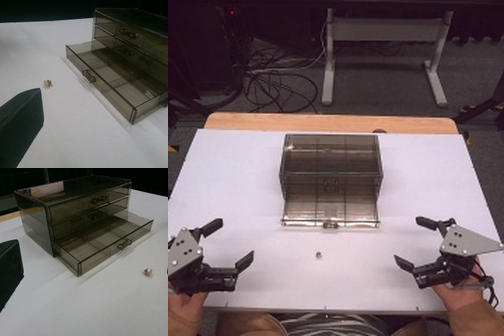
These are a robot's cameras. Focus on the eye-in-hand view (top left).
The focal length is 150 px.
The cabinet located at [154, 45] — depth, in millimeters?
approximately 227 millimeters
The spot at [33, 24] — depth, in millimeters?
approximately 554 millimeters
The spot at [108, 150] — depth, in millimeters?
approximately 180 millimeters
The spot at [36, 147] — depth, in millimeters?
approximately 182 millimeters
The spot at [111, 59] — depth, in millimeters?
approximately 335 millimeters
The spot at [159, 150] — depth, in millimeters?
approximately 182 millimeters
